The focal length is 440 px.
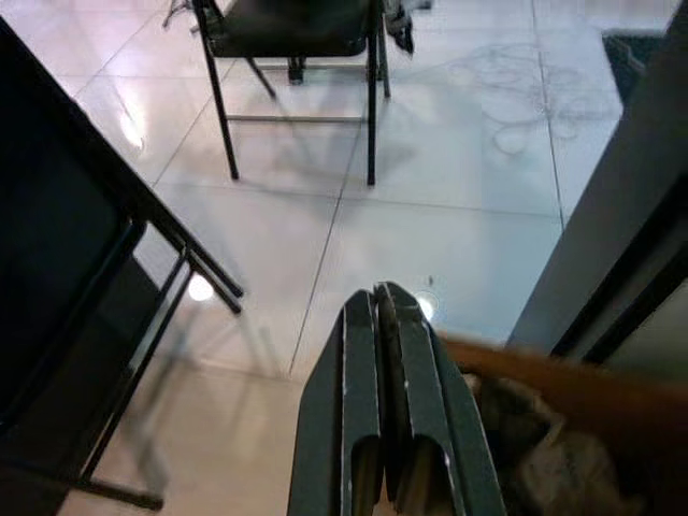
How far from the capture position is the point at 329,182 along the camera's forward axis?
44.48 inches

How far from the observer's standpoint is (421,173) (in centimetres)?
111.6

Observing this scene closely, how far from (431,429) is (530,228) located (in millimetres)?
1012

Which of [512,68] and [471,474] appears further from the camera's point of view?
[512,68]

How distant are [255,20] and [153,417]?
867mm

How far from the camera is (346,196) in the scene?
3.601ft

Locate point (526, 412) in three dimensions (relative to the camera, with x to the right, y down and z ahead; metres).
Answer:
(0.213, 0.187, 0.513)

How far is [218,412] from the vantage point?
0.817 meters

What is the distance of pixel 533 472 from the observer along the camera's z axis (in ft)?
1.799

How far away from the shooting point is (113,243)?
2.238 ft

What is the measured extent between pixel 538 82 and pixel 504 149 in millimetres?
317

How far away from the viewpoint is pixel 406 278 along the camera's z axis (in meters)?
0.945

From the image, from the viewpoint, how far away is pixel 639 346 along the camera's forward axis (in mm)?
461

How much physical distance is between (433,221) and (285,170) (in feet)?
1.390

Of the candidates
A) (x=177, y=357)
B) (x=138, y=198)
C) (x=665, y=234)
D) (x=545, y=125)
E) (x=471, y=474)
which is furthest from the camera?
(x=545, y=125)

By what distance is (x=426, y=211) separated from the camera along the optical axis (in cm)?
104.6

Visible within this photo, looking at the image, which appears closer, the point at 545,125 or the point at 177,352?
the point at 177,352

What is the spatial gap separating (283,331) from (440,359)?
85.1cm

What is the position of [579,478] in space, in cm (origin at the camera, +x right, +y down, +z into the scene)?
(30.9, 29.8, 57.2)

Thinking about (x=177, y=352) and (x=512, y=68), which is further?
(x=512, y=68)

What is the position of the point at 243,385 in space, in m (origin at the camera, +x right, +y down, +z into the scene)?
(-0.201, 0.253, 0.843)

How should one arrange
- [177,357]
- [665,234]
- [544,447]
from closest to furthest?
[665,234] → [544,447] → [177,357]

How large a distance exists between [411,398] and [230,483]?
0.805 m
